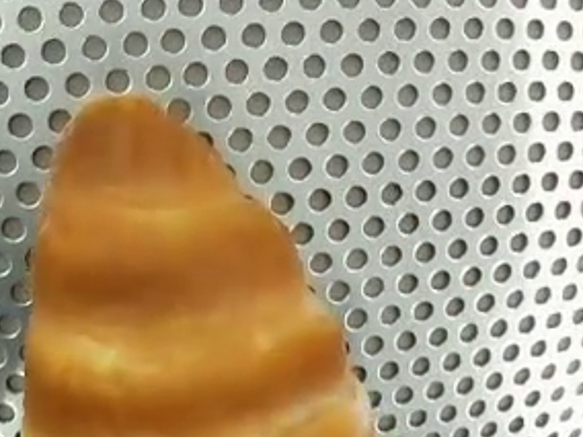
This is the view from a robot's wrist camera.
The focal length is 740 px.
[INFO] point x=456, y=35 ↔ point x=579, y=9 distance (cm): 3
[INFO] point x=489, y=3 ↔ point x=208, y=68 distance (cm): 6
[INFO] point x=518, y=48 ↔ point x=440, y=241 distance (cm): 5
